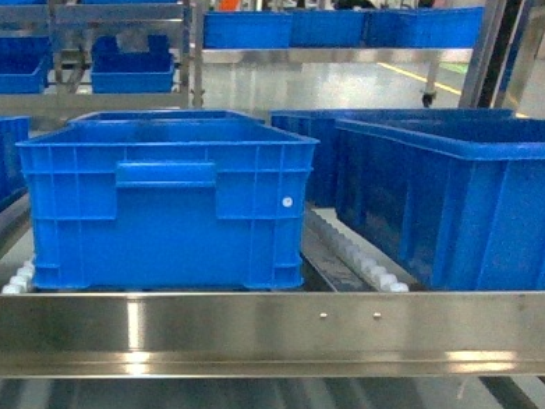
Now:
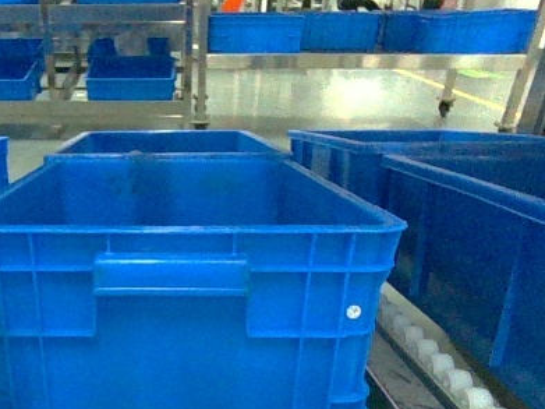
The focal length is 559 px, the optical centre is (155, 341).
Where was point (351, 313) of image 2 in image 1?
[286, 203]
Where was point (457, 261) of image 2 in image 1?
[382, 191]
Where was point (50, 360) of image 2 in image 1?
[84, 239]
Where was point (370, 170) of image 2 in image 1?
[327, 132]
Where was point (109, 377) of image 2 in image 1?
[124, 251]
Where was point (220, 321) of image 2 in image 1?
[199, 209]
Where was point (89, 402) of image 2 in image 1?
[110, 270]
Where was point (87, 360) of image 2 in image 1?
[109, 239]
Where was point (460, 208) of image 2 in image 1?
[382, 150]
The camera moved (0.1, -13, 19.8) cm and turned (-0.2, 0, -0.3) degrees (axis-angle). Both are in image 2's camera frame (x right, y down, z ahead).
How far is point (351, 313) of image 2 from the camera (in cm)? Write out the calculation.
Same point in image 1: (286, 203)
Lens distortion: small
Without the rotation = (286, 203) rotated by (0.2, 0, 0.3) degrees = (287, 202)
Parallax in y = 202 - 313 = -111 px
Pixels from centre = 202 - 341 = -139 px
Depth = (focal length · move down - pixels from centre · move ahead) / parallax = (559 · (-13) - (-139) · 19.8) / (-111) = (-7267 - (-2752.2)) / (-111) = -4514.8 / (-111) = 40.7 cm
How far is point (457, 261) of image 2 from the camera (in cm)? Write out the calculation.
Same point in image 1: (382, 191)
Lens distortion: small
Without the rotation = (382, 191) rotated by (0.2, 0, 0.3) degrees = (383, 190)
Parallax in x = 383 - 457 = -74 px
Pixels from centre = 383 - 155 = 228 px
Depth = (focal length · move right - pixels from centre · move ahead) / parallax = (559 · 0.1 - 228 · 19.8) / (-74) = (55.9 - 4514.4) / (-74) = -4458.5 / (-74) = 60.2 cm
